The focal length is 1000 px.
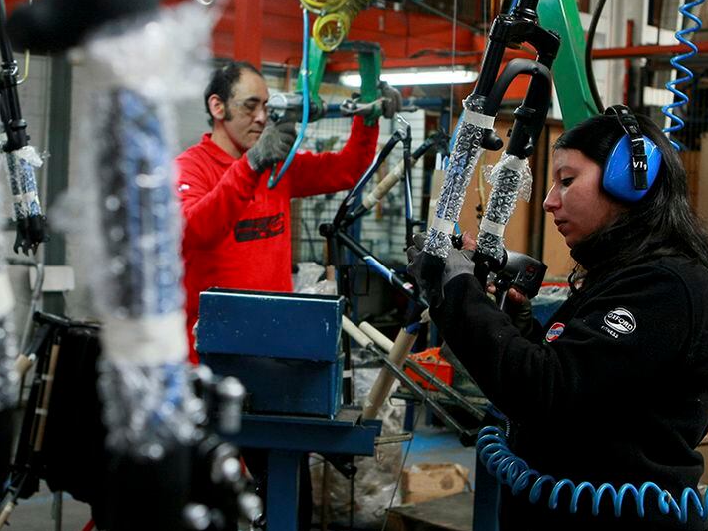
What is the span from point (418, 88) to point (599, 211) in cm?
561

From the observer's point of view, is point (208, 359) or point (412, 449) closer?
point (208, 359)

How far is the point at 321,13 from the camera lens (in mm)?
3042

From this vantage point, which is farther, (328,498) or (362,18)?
(362,18)

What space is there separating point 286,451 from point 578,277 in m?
0.86

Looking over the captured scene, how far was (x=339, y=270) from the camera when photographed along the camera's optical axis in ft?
14.1

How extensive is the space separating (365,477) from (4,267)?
3653 mm

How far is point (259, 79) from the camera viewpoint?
3008 millimetres

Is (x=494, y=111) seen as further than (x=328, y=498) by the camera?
No

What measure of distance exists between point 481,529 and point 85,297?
92.6 inches

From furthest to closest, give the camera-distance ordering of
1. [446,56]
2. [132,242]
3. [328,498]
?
[446,56], [328,498], [132,242]

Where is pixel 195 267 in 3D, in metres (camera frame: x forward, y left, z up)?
(2.88, 0.46, -0.01)

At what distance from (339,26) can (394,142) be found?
42.6 inches

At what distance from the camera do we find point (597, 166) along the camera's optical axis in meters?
1.82

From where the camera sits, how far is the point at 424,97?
674 cm

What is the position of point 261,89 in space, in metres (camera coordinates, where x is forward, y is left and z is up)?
(3.00, 0.28, 0.53)

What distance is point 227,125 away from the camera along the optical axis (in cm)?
299

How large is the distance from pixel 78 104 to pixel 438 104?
93.3 inches

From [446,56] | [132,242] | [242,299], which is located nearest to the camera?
[132,242]

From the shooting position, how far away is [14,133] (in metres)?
1.47

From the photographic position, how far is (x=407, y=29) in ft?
25.1

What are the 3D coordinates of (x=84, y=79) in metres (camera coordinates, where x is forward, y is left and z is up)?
(0.67, 0.18, 0.12)

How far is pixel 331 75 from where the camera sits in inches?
302
